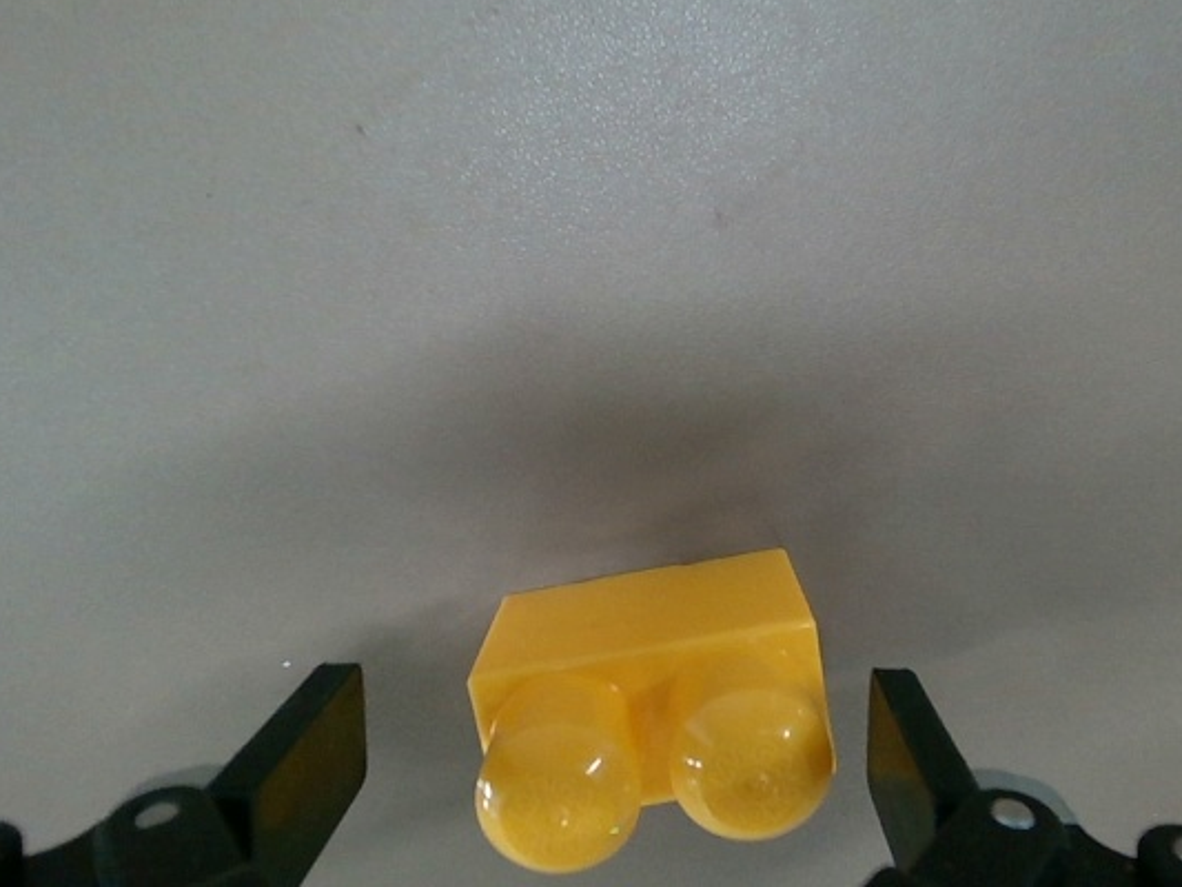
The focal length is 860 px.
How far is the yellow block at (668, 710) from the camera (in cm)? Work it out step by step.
Actual span ≈ 5.9 cm
Edge pixels: (481, 742), (822, 684)
Apparent span = √((822 − 481)² + (742 − 684)²) = 346 px
Distance = focal length × actual span ÷ apparent span = 860 × 5.9 ÷ 346 = 14.7 cm
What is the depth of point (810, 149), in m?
0.175
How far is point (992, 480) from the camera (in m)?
0.186
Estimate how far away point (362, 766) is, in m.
0.151
